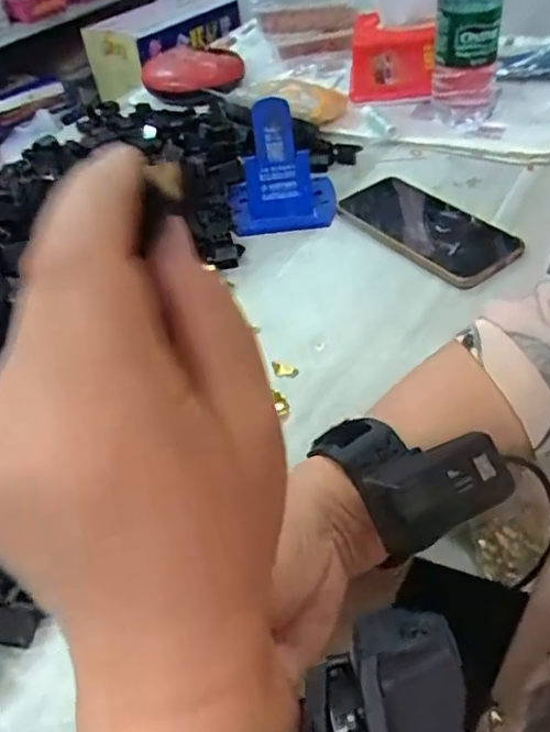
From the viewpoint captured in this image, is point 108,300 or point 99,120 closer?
point 108,300

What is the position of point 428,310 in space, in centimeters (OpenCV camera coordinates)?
(11.5, -4.2, 46.7)

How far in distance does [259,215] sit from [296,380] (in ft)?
0.643

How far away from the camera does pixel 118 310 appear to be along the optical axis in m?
0.129

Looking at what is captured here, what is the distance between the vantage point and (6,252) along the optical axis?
44.8 centimetres

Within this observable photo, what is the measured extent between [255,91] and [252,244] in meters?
0.205

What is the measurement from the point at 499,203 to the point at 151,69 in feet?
1.497

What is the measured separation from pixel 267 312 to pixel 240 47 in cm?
57.2

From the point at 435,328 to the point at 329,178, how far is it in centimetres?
22.2

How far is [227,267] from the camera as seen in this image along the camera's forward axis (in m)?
0.526

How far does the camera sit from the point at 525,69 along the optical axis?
696mm

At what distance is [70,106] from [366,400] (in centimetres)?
189.4

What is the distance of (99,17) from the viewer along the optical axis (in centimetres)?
178.4

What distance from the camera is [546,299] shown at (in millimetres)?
342

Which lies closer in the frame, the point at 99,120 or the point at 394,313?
the point at 394,313

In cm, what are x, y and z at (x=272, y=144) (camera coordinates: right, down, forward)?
(-0.2, -19.3, 53.1)

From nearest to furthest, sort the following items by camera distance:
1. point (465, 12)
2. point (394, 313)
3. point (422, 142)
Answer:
point (394, 313), point (465, 12), point (422, 142)

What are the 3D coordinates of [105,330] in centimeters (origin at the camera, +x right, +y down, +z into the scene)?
(-3.5, -0.8, 12.9)

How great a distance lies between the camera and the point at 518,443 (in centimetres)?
33.0

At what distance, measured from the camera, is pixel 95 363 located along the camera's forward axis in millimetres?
130

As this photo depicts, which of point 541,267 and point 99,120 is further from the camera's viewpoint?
point 99,120

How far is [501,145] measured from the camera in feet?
2.007

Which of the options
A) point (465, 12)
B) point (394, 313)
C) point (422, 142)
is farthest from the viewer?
point (422, 142)
